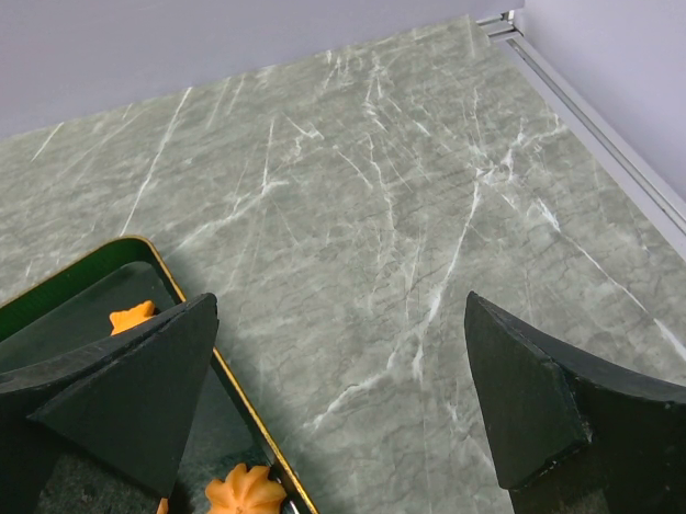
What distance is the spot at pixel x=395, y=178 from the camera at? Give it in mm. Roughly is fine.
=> 347 mm
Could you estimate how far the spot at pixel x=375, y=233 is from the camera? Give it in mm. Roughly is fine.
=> 317 mm
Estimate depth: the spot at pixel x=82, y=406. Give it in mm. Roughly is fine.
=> 78 mm
